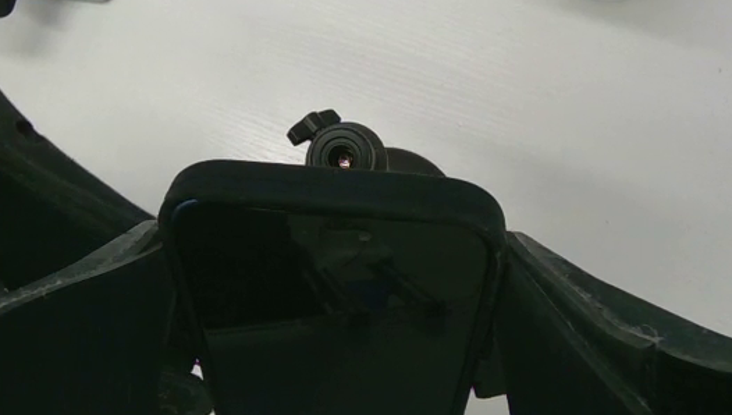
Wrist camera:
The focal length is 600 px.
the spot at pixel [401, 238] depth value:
0.11 metres
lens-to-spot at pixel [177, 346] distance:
0.14 metres
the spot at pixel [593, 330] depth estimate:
0.09 metres
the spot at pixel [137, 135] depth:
0.46 metres
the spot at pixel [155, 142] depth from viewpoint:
0.46 metres
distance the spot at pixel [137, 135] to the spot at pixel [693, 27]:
0.42 metres
